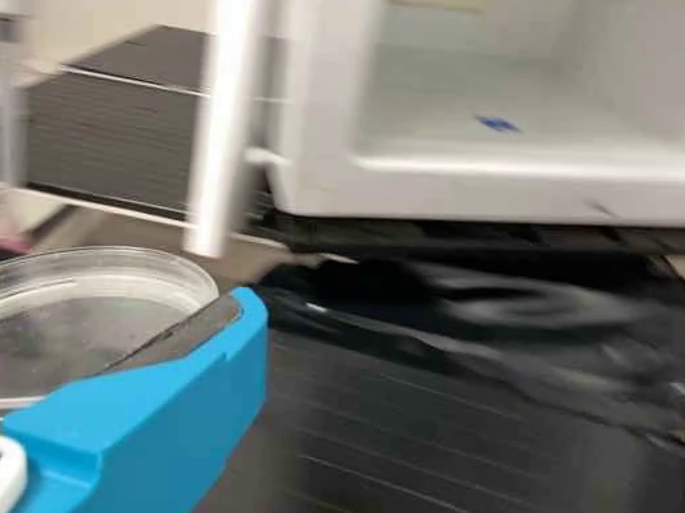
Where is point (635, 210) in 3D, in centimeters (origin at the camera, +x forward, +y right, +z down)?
(38.6, 18.3, -2.9)

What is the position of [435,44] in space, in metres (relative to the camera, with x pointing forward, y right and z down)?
(0.551, 0.085, -0.194)

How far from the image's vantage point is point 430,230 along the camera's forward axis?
38.8cm

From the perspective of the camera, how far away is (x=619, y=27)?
0.475m

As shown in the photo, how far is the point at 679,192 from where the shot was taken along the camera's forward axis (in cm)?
38.6

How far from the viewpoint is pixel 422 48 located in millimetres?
554

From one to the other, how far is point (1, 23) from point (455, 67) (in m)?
0.366

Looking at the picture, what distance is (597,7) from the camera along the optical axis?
0.498 meters

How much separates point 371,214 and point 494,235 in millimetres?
83

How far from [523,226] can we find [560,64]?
228 mm

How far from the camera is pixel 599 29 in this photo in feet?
1.629

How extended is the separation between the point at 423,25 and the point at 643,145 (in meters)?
0.221

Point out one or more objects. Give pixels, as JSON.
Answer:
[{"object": "clear petri dish", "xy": [37, 330]}]

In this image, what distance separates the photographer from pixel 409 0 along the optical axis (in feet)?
1.726

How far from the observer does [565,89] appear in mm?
518
